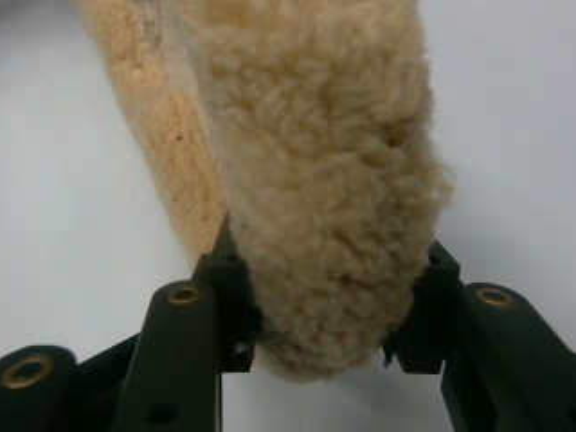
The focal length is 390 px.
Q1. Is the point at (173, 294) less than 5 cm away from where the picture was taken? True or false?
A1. False

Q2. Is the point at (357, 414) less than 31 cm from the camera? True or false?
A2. True

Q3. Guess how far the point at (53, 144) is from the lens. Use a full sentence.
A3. The estimated depth of the point at (53, 144) from the camera is 19.3 cm.

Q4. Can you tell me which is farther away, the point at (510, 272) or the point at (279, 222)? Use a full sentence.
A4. Measured from the camera, the farther of the point at (510, 272) and the point at (279, 222) is the point at (510, 272).

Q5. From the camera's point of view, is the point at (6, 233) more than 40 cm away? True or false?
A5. False

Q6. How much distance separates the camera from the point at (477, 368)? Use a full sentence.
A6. The depth at the point at (477, 368) is 6.3 cm.

